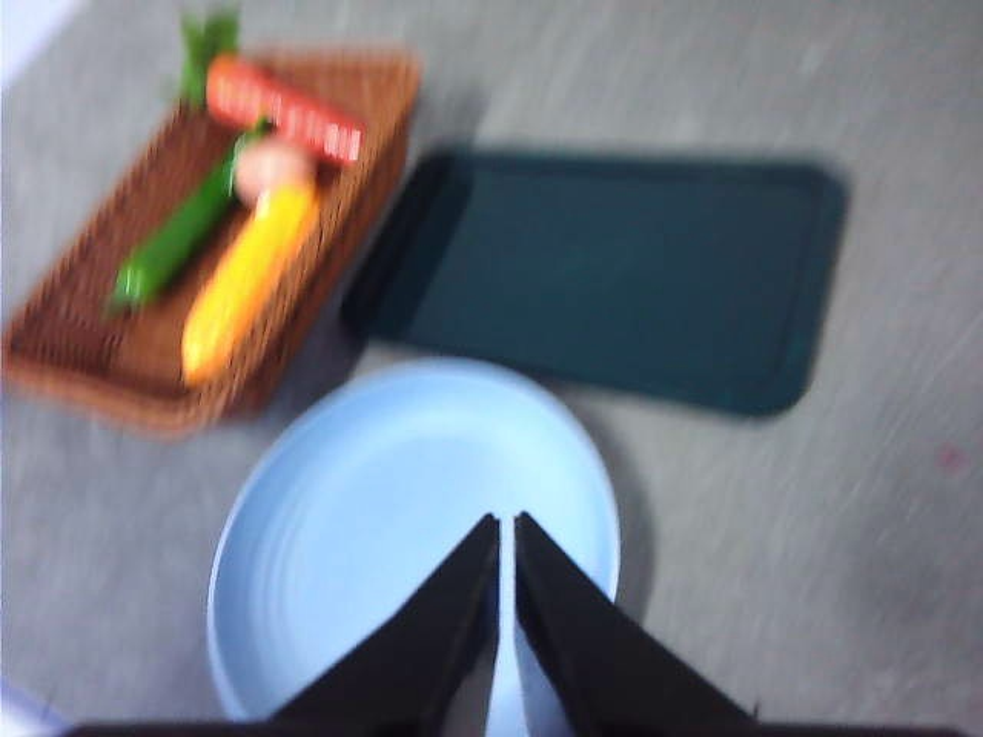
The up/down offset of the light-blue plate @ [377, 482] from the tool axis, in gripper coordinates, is 4.7 in down.
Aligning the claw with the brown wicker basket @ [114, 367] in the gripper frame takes 10.1 in left and 3.7 in down.
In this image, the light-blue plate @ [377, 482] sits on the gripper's left.
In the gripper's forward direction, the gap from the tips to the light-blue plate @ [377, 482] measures 8.6 in.
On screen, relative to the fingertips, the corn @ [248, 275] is higher.
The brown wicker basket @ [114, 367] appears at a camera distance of 18.0 in.
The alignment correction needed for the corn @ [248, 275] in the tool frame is 6.0 in left and 1.1 in down.
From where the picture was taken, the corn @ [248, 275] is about 16.3 in away.
